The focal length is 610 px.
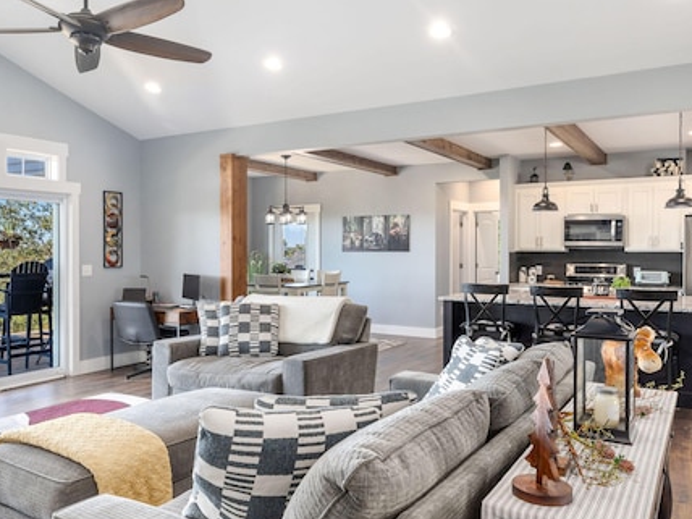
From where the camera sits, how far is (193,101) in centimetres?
604

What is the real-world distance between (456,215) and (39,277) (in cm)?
645

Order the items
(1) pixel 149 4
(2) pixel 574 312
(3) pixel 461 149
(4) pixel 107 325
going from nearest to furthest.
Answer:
(1) pixel 149 4 < (2) pixel 574 312 < (4) pixel 107 325 < (3) pixel 461 149

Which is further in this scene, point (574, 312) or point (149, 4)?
point (574, 312)

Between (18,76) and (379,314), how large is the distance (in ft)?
20.2

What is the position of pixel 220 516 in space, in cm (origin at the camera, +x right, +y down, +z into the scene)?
(-31, 63, 148)

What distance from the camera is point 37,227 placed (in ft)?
19.6

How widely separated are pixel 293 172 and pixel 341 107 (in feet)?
13.8

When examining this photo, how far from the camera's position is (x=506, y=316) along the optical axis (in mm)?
5915

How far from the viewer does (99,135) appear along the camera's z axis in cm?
658

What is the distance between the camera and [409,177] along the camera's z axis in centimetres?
965

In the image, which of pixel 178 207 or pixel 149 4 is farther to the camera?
pixel 178 207

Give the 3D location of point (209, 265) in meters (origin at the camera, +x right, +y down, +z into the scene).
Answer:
(-1.50, 0.07, 6.65)

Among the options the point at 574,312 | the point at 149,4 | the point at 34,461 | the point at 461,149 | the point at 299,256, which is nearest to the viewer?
the point at 34,461

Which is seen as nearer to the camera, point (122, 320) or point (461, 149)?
point (122, 320)

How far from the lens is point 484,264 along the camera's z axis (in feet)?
34.7

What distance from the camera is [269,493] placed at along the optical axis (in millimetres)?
1437

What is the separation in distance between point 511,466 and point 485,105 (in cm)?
407

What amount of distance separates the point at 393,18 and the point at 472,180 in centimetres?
508

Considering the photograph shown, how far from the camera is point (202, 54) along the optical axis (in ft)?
12.2

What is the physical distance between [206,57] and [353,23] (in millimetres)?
1314

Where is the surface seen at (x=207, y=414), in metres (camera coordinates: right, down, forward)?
(-0.34, 0.38, 1.46)

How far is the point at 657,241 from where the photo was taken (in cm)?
804
